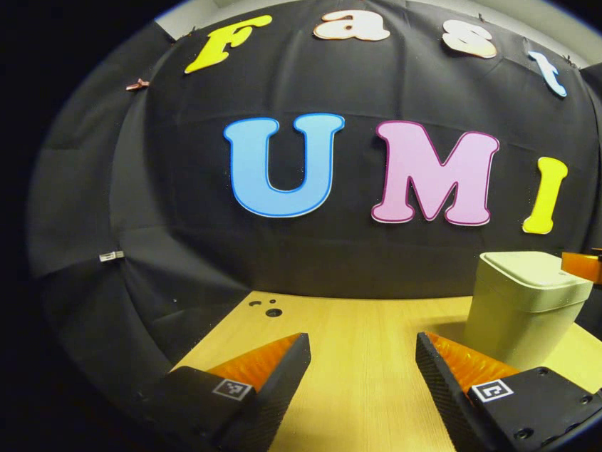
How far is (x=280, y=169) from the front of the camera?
0.61m

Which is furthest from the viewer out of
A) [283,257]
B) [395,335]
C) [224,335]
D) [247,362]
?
[283,257]

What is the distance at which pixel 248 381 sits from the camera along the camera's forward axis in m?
0.09

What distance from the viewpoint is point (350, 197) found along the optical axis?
58.8cm

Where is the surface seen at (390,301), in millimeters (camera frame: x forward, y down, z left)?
(679, 291, -289)

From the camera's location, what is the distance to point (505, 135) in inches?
16.32

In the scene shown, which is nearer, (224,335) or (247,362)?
(247,362)

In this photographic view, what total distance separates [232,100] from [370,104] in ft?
1.35

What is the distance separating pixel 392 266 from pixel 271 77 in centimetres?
75.4

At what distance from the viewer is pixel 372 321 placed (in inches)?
22.87

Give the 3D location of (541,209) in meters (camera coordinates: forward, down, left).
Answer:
(0.419, -0.076, -0.751)

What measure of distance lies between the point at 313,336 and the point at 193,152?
0.71 metres

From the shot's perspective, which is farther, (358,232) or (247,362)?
(358,232)

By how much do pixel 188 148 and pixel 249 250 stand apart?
431 mm

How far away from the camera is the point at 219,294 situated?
77.0 centimetres

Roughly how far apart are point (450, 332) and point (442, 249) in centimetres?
28.2

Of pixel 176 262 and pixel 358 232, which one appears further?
pixel 176 262

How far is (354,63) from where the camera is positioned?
19.36 inches

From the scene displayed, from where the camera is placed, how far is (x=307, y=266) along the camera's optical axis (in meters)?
0.69

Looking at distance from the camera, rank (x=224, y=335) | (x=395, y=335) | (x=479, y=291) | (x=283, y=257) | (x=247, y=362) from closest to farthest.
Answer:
(x=247, y=362), (x=479, y=291), (x=395, y=335), (x=224, y=335), (x=283, y=257)

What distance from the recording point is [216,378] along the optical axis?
0.261ft

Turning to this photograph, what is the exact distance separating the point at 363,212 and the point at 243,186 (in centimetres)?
35.0

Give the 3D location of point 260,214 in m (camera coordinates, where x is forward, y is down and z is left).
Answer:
(0.646, -0.038, 0.118)
